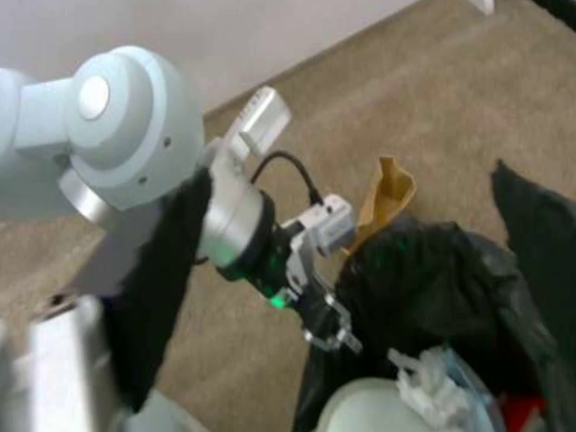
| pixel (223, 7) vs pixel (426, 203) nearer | Pixel (426, 203). |
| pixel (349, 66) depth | 96 cm. |
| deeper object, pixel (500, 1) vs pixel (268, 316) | Pixel (500, 1). |
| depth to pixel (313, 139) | 87 cm. |
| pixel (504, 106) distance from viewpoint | 77 cm. |
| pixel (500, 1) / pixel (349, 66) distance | 41 cm. |
